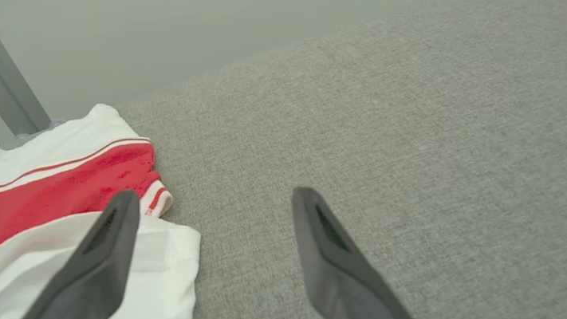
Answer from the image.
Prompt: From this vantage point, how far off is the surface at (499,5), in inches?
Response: It's 13.6 in away.

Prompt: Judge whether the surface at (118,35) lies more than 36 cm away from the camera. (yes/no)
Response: Yes.

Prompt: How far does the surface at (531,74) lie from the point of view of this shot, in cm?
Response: 26.0 cm from the camera.

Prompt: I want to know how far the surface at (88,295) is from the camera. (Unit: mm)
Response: Close to 70 mm.

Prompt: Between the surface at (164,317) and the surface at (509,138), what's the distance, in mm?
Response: Looks like 185 mm.

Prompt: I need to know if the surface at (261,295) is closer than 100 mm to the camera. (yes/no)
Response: No.

